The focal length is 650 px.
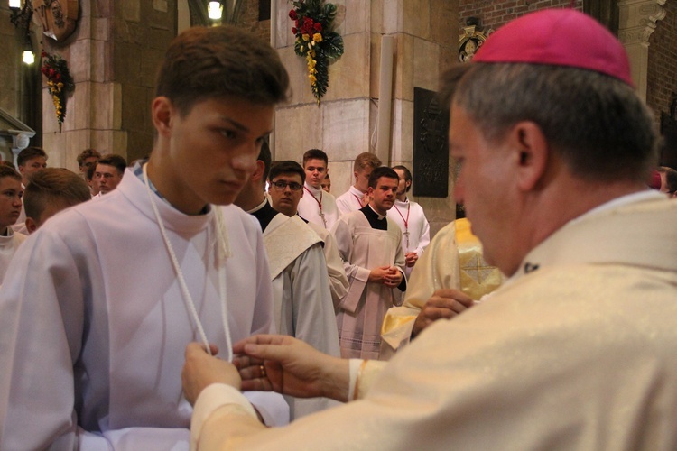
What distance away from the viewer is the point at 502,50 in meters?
1.08

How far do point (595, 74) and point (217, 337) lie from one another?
111 cm

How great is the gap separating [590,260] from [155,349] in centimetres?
105

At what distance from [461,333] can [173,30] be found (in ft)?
32.4

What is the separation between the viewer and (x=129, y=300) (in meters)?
1.55

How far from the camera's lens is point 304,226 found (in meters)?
3.15

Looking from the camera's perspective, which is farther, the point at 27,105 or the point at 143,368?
the point at 27,105

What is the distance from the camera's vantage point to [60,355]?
1445mm

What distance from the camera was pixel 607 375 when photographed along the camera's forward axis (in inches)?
32.6

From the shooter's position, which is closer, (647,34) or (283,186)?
(283,186)

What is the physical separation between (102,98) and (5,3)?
31.1 ft

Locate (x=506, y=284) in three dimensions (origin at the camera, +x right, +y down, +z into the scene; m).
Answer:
(0.26, 0.09, 1.00)

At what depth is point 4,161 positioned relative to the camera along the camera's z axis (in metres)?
5.36

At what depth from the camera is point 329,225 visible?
241 inches

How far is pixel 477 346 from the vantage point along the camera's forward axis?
0.87 metres

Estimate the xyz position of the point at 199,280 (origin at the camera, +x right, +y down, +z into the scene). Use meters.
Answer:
(-0.36, 0.14, 1.68)

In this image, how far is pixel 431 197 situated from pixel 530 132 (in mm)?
6002

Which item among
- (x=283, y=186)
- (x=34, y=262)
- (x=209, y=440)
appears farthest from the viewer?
(x=283, y=186)

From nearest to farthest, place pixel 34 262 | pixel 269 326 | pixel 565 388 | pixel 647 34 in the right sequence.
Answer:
1. pixel 565 388
2. pixel 34 262
3. pixel 269 326
4. pixel 647 34

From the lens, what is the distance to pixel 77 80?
924 cm

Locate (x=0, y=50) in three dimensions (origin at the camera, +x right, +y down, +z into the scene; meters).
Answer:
(-8.54, -4.41, 16.42)

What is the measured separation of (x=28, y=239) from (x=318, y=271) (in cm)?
170

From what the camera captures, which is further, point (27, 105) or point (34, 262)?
point (27, 105)
